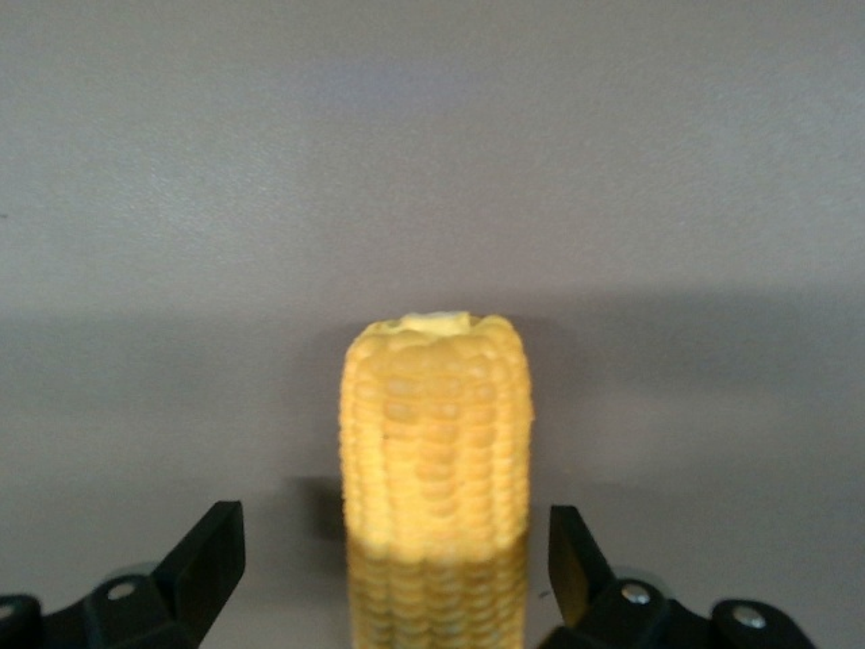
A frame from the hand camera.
Please report the distance between the lens and the corn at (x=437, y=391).
A: 0.04 meters B: 0.07 meters C: 0.12 meters
Answer: C
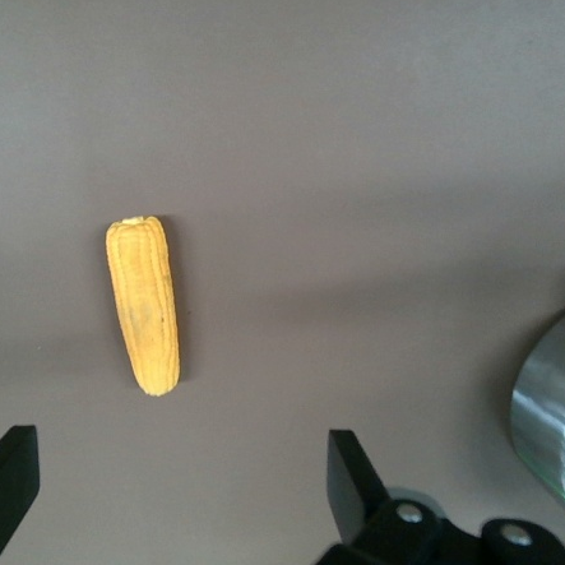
Please report the distance between the lens and the corn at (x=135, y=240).
A: 1.49 meters B: 0.39 meters C: 0.20 meters D: 0.76 meters
Answer: B
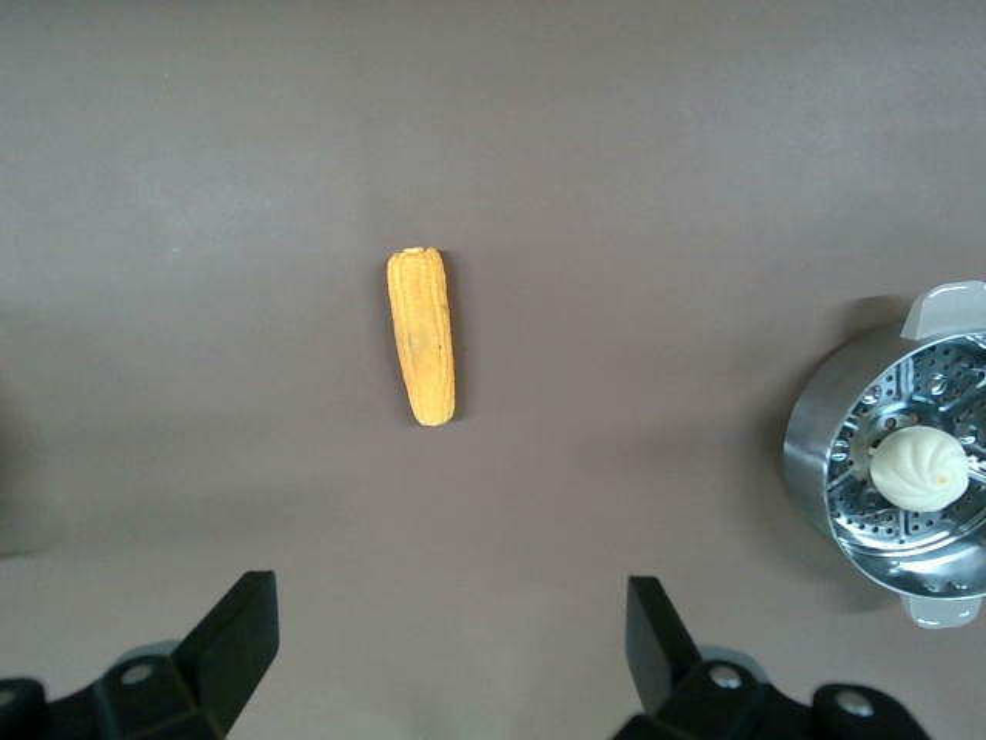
Please report the distance between the lens and the corn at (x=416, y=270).
A: 0.23 meters B: 0.50 meters C: 0.11 meters
Answer: B
